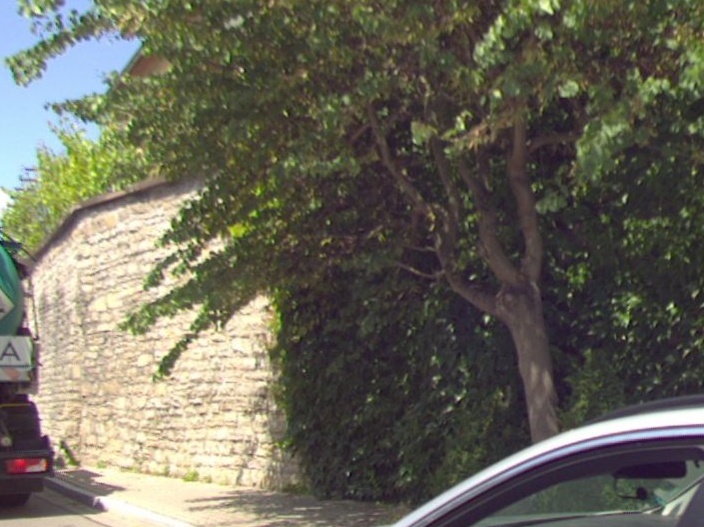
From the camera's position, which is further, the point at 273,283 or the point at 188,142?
the point at 273,283

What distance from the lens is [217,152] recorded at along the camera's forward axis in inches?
339

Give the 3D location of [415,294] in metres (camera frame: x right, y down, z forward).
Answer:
(0.62, 0.29, 9.73)

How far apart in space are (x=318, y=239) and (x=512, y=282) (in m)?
2.61

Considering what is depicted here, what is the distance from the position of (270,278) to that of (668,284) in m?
3.88

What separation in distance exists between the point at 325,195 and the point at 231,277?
4.13 feet

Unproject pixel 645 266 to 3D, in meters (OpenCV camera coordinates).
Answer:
(2.57, 0.00, 8.56)

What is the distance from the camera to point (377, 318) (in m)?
8.79

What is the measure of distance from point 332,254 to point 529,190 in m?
2.67

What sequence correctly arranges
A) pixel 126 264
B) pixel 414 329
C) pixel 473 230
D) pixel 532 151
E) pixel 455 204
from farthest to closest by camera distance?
pixel 126 264, pixel 414 329, pixel 473 230, pixel 455 204, pixel 532 151

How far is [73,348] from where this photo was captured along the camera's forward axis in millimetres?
16894

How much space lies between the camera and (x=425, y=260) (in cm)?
1045

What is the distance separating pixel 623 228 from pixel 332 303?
3611 mm

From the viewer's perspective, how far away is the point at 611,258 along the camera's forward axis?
876 cm

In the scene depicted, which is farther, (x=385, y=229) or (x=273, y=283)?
(x=385, y=229)

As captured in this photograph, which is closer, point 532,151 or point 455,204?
point 532,151

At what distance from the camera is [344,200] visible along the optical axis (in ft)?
33.5

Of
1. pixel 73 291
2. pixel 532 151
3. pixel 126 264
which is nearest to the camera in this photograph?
pixel 532 151

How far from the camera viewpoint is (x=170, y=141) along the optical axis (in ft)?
30.1

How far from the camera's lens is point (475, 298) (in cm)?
826

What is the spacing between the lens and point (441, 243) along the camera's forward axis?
8721 millimetres

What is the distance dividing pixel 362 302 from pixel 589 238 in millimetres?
2804

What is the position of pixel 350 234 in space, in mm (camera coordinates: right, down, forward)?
(31, -277, 10310)
